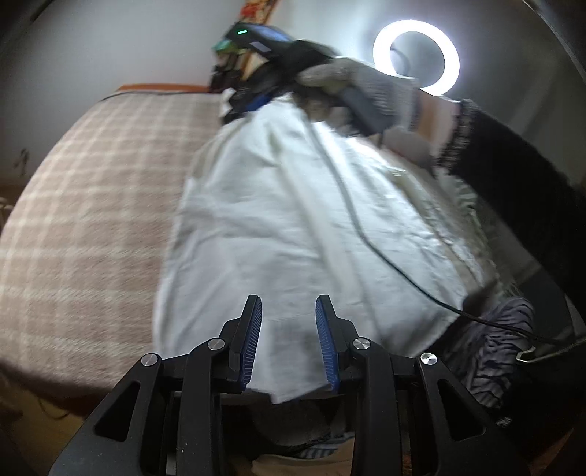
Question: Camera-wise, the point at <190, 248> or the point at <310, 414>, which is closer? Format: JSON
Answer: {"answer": "point at <190, 248>"}

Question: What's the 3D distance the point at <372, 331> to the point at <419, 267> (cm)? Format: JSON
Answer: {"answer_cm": 15.9}

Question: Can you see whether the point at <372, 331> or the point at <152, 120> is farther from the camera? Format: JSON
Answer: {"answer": "point at <152, 120>"}

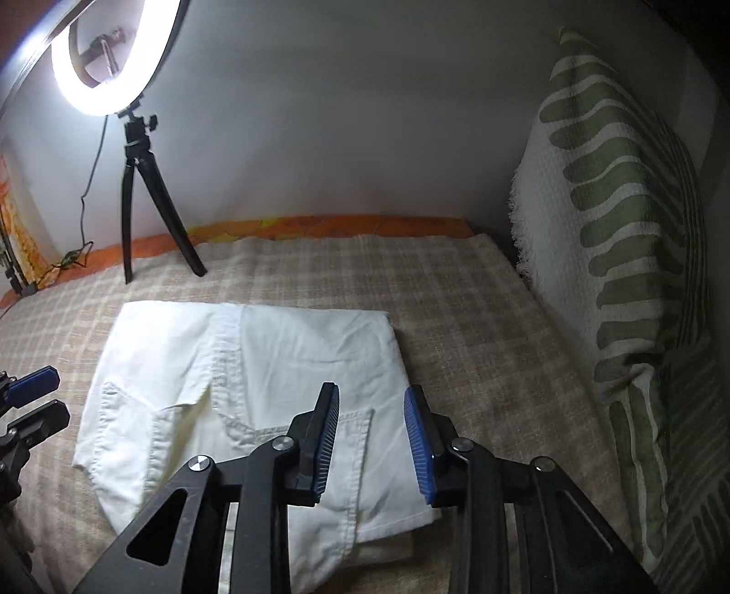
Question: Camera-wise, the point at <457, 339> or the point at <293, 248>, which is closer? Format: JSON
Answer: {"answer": "point at <457, 339>"}

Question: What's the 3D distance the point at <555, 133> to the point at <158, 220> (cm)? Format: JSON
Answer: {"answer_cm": 60.2}

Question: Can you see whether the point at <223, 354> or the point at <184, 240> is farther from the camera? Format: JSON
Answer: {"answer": "point at <184, 240>"}

